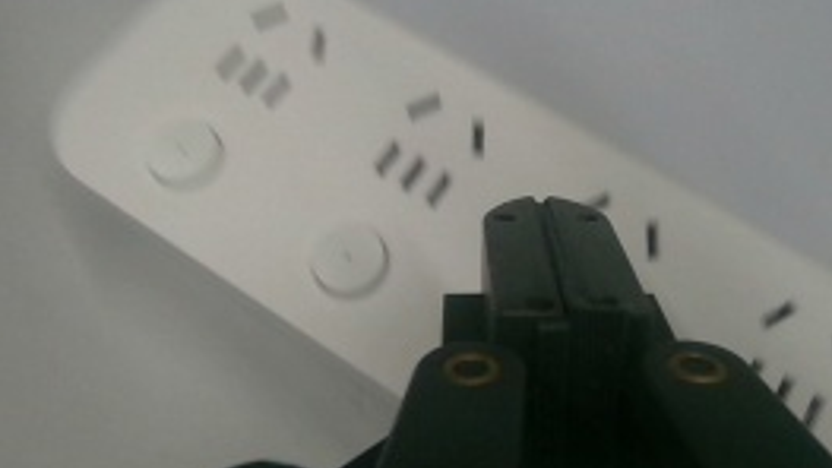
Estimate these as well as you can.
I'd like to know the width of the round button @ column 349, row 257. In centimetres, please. 1.5 cm
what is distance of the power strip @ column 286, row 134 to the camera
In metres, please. 0.146 m
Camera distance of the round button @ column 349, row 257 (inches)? 5.3 in
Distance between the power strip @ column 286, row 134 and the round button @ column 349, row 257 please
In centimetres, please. 3.1 cm
